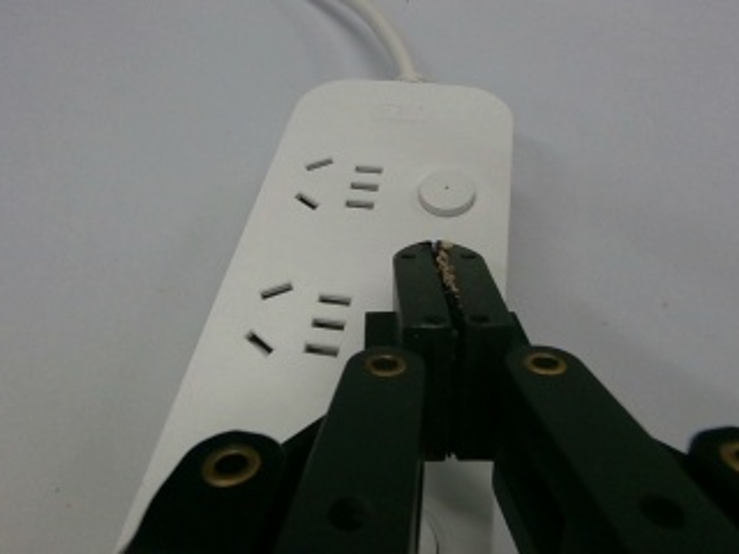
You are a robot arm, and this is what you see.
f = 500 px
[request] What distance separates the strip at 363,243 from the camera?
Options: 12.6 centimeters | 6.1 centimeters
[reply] 12.6 centimeters
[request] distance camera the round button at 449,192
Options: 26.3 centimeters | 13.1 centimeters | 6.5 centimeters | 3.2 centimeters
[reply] 13.1 centimeters
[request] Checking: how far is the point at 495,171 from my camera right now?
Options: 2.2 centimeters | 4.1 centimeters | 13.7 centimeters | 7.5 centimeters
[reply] 13.7 centimeters
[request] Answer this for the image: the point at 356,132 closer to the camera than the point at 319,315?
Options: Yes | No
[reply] No
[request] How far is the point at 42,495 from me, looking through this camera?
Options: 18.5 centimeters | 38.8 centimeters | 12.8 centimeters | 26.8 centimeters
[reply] 12.8 centimeters
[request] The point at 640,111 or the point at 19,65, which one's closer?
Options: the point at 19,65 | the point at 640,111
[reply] the point at 640,111
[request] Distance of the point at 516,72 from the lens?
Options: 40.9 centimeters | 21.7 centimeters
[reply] 21.7 centimeters
